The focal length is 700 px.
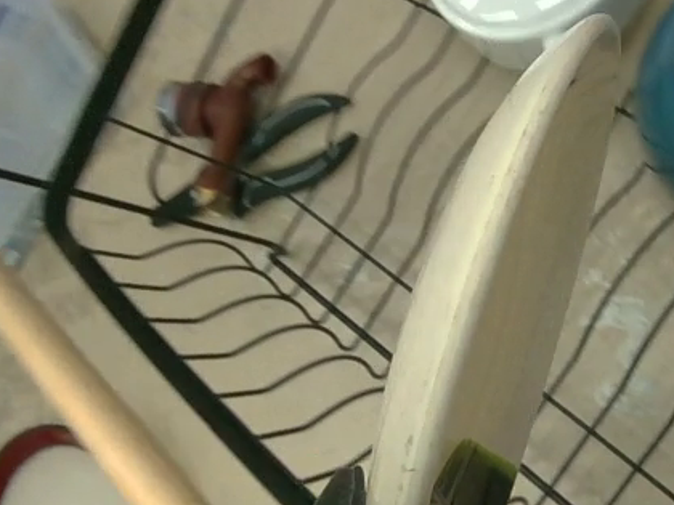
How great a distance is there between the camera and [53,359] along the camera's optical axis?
0.253 m

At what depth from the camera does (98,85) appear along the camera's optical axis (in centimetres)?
33.9

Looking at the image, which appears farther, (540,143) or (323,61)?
(323,61)

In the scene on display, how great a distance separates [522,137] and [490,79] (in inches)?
11.81

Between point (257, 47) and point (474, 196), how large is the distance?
1.370 ft

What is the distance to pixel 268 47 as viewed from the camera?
19.34 inches

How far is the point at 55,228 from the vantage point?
339 millimetres

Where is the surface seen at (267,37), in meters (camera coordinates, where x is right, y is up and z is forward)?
(-0.046, 0.145, 0.494)

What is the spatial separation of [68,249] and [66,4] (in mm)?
377

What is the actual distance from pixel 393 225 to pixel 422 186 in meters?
0.028

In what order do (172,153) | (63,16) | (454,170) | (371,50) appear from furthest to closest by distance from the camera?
(63,16) → (172,153) → (371,50) → (454,170)

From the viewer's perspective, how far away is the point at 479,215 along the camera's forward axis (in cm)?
10.3

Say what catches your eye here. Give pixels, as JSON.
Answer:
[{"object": "cream plate", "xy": [493, 287]}]

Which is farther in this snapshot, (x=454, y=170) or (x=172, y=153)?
(x=172, y=153)

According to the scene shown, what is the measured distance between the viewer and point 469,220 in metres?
0.104

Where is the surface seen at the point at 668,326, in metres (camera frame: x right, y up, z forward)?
(0.158, -0.035, 0.317)

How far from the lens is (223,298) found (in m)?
0.482

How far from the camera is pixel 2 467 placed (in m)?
0.532
